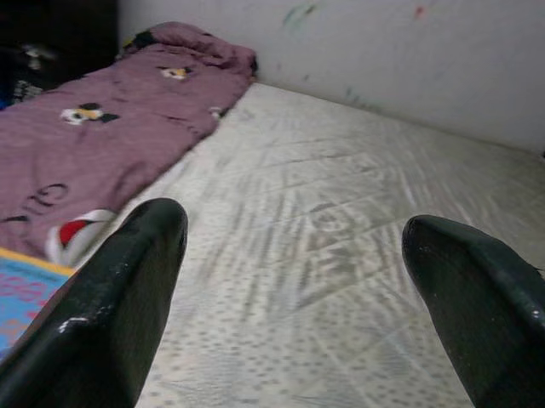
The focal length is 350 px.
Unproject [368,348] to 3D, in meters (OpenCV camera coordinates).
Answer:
(0.131, 0.205, 0.488)

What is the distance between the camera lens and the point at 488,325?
2.61 inches

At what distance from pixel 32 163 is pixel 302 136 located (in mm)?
699

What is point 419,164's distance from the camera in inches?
42.84

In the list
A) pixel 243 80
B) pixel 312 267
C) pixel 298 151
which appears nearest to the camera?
pixel 312 267

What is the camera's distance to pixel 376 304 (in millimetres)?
560

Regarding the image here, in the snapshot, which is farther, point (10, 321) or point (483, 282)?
point (10, 321)

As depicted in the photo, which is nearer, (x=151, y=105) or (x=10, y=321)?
(x=10, y=321)

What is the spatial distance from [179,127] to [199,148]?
79 millimetres

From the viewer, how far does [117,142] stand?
2.476 feet

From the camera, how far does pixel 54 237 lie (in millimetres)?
496

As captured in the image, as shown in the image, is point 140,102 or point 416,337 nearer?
point 416,337

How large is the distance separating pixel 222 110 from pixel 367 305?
2.441 feet

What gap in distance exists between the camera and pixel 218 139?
3.023 ft

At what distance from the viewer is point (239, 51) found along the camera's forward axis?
132.5 cm

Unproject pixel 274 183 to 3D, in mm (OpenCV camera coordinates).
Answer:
(-2, -49, 803)

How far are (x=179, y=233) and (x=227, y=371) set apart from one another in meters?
0.380

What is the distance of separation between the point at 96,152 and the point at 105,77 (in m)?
0.456

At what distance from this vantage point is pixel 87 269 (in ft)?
0.209

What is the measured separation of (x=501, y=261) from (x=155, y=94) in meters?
1.081

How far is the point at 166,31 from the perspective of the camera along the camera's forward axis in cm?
132.9

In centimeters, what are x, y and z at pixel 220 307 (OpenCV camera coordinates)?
(-7.8, 14.7, 49.4)

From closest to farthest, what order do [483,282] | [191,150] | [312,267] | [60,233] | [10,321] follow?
[483,282]
[10,321]
[60,233]
[312,267]
[191,150]
